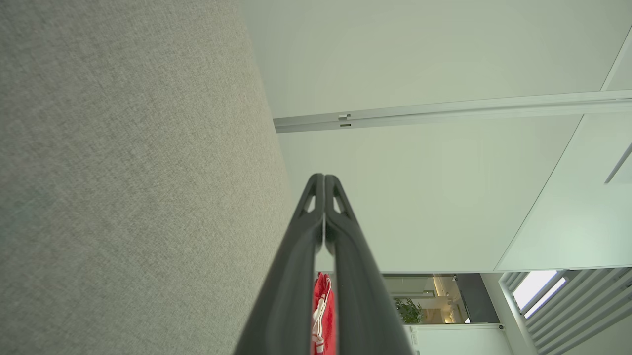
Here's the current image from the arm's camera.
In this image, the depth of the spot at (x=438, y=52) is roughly 60 cm.
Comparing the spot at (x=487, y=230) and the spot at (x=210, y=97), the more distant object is the spot at (x=487, y=230).
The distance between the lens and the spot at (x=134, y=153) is 14 cm.
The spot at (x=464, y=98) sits 68 cm from the camera.
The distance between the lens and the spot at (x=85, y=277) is 12 cm.
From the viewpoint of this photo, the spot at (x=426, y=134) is 77 cm away.
